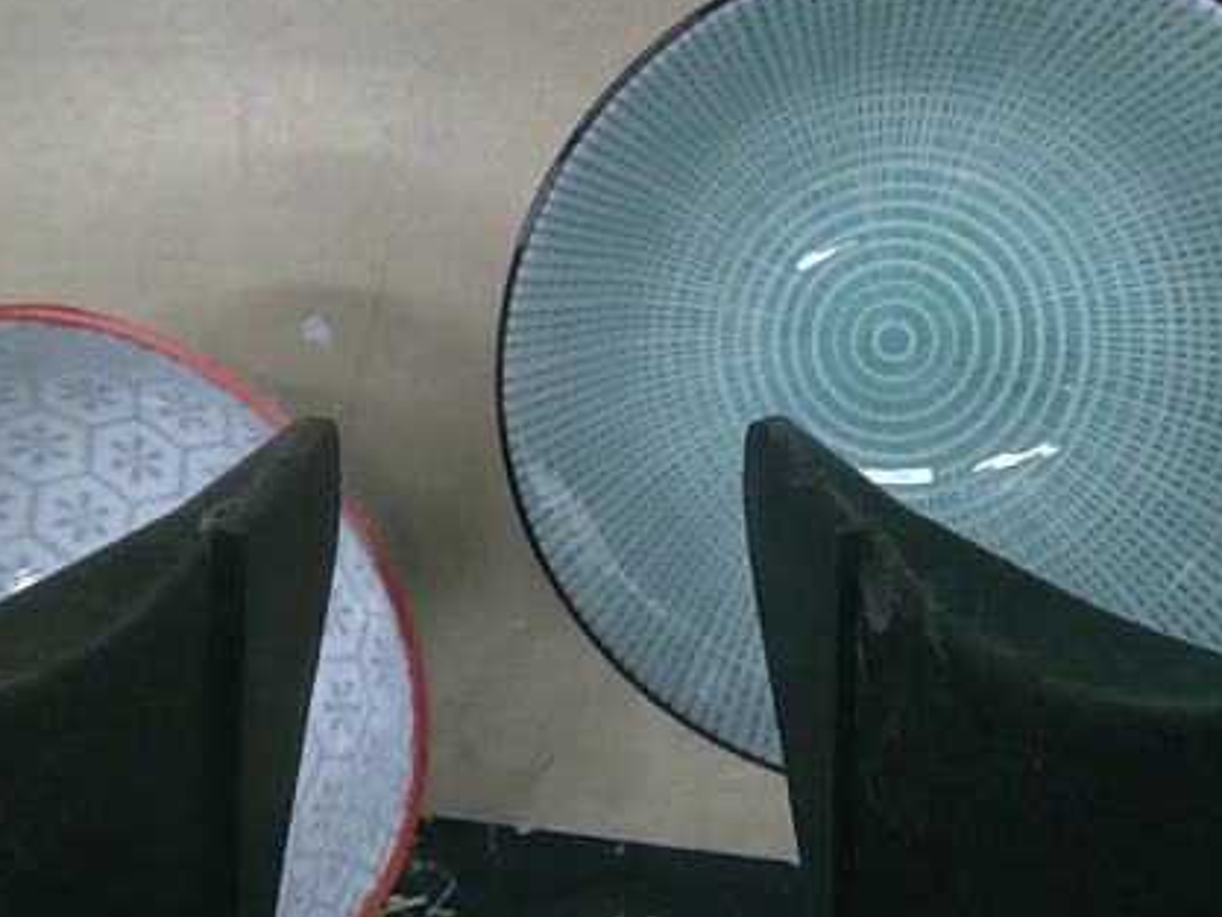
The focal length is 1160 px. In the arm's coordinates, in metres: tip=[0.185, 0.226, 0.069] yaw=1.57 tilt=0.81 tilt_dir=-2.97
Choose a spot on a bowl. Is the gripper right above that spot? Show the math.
Bowl: pixel (994, 206)
Where the gripper would land: (548, 436)
Error right in the picture ≈ 0.061 m
Error up in the picture ≈ 0.031 m
Picture right, in the arm's axes = (cos(yaw), sin(yaw)) = (cos(1.57), sin(1.57)) = (0.001, 1.000)
Picture up, in the arm's axes = (-sin(yaw), cos(yaw)) = (-1.000, 0.001)
Move = error right × picture right + error up × picture up = 0.061 × (0.001, 1.000) + 0.031 × (-1.000, 0.001) = (-0.031, 0.061) m
New position = tip + move = (0.185, 0.226) + (-0.031, 0.061) = (0.154, 0.287) m
Distance to move = √((-0.031)² + 0.061²) = 0.068 m
Lined up (within 0.02 m)? 0.068 ≥ 0.02, so no
